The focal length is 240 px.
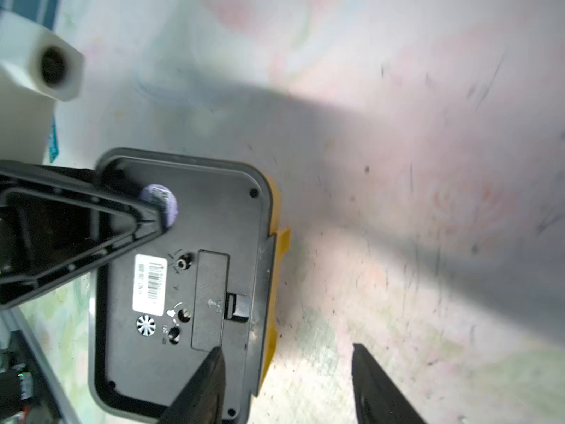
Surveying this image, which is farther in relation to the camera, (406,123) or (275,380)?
(275,380)

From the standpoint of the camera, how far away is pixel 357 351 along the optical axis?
88 millimetres

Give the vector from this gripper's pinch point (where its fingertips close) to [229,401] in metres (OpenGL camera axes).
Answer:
(-0.029, -0.042, -0.031)

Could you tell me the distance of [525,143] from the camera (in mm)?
125

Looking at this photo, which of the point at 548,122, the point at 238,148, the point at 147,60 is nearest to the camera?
the point at 548,122

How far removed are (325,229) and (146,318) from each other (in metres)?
0.12

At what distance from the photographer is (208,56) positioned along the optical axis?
242 mm

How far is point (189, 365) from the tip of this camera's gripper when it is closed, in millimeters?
69

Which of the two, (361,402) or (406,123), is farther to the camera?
(406,123)

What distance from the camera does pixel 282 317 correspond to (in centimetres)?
18.1

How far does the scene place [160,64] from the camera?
11.02 inches

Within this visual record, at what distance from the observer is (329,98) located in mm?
178

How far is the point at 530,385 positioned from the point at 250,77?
0.26 m

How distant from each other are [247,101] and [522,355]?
0.24 m

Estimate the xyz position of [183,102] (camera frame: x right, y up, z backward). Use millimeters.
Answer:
(-105, 107, -255)

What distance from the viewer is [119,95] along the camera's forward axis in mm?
318

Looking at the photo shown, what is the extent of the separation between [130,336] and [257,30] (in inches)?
9.46

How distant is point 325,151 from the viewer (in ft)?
0.58

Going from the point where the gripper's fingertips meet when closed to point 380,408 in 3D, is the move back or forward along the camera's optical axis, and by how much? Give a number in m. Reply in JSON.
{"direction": "back", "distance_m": 0.029}

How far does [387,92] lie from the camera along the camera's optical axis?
0.16 m

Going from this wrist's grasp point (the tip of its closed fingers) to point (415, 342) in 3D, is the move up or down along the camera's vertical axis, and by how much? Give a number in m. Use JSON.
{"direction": "down", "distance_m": 0.019}

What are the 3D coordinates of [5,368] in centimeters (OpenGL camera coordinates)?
(-46.0, -24.2, -38.5)

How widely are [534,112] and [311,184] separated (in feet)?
0.41

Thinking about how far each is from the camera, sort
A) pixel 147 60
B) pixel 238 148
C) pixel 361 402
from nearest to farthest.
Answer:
pixel 361 402, pixel 238 148, pixel 147 60

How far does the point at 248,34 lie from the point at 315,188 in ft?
0.49

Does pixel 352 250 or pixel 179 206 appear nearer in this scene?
pixel 179 206

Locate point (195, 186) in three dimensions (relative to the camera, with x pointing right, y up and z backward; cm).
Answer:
(-4.5, 1.2, -12.5)
